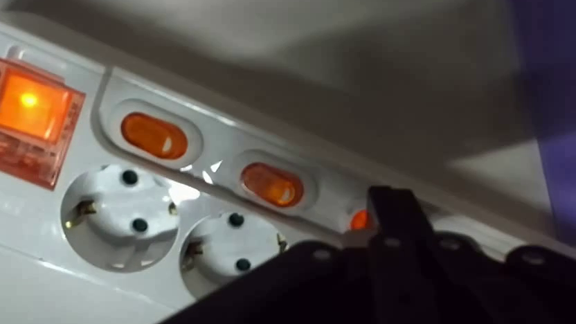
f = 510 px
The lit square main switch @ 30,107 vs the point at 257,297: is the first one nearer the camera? No
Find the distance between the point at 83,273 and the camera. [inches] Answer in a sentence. Looking through the camera, the point at 83,273 is about 7.2 inches away.
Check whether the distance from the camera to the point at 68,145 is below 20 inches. Yes
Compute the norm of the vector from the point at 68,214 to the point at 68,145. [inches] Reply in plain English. Straight-line distance, the point at 68,214 to the point at 68,145: 1.0 inches.
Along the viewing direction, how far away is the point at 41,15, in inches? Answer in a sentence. The point at 41,15 lies at roughly 7.5 inches from the camera.
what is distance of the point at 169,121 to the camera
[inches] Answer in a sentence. By my estimate, the point at 169,121 is 6.6 inches from the camera.
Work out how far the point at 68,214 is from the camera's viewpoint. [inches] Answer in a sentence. The estimated depth of the point at 68,214 from the camera is 6.9 inches.
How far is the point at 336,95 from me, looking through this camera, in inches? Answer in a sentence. From where the picture was taken, the point at 336,95 is about 7.9 inches away.
